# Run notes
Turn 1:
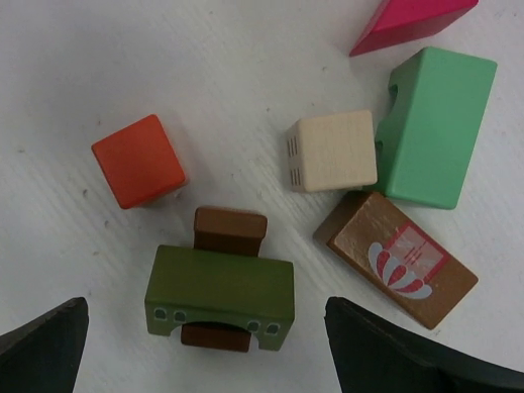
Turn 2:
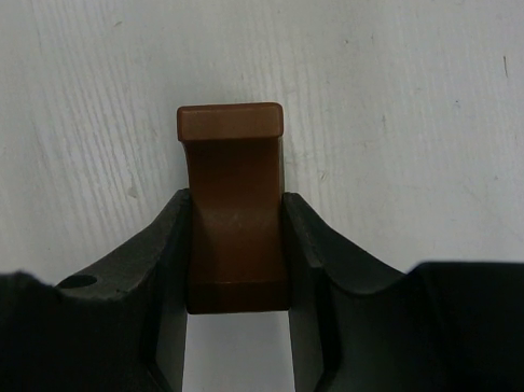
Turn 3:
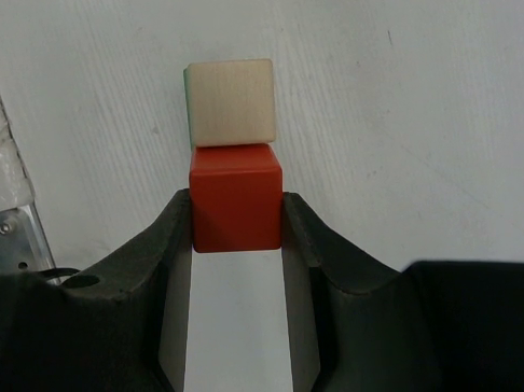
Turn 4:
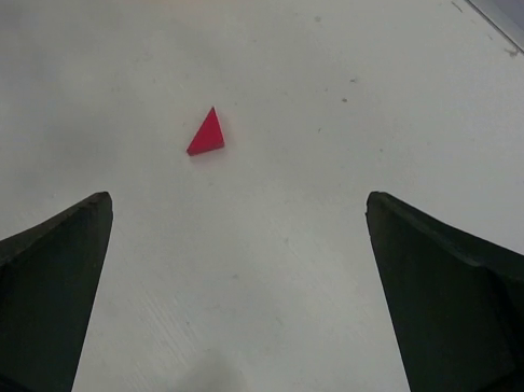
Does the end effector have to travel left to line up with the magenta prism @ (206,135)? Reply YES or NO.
YES.
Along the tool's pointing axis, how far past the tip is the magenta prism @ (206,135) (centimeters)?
21.3
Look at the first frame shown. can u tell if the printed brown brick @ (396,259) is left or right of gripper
right
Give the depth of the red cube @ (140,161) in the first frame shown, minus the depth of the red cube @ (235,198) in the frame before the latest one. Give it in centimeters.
2.3
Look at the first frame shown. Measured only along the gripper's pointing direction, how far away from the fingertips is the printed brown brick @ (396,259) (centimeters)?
1.7
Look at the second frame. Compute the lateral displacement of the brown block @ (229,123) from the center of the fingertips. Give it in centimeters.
0.3 left
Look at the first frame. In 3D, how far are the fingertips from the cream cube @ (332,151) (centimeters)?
7.4
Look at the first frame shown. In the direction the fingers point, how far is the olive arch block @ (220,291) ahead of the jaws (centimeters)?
0.7
